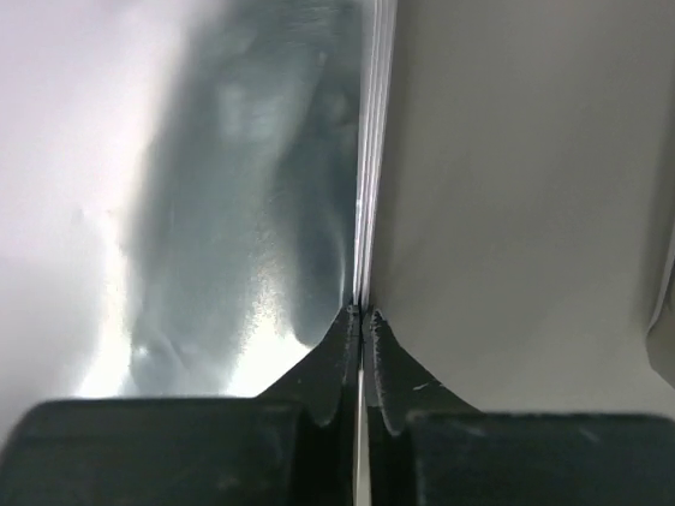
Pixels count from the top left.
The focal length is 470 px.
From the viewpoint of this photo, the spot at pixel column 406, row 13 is 12.6 centimetres away.
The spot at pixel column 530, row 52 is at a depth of 12.7 centimetres.
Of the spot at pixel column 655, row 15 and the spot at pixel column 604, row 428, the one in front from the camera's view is the spot at pixel column 604, row 428.
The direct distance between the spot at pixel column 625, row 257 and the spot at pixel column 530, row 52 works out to 6.9 centimetres.
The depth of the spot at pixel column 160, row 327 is 15.5 centimetres.
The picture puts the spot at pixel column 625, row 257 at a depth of 14.2 centimetres.
